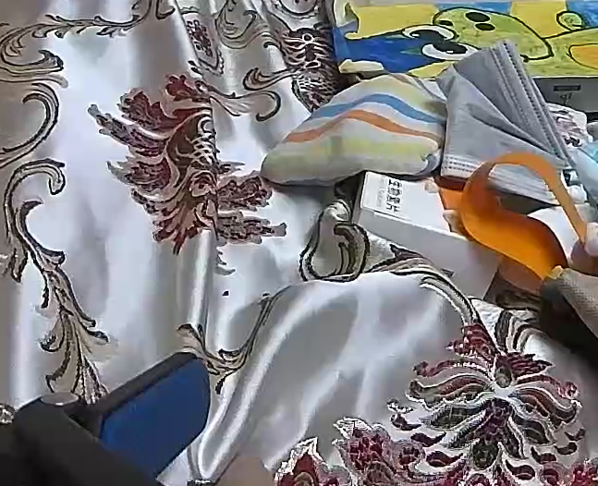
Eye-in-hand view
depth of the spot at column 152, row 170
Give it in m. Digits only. 0.373
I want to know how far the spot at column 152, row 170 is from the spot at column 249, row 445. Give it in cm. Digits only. 17.3
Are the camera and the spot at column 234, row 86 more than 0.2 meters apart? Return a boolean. True
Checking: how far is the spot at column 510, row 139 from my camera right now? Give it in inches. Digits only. 14.9
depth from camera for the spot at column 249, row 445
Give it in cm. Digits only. 26.0
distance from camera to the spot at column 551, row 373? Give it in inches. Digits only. 10.4
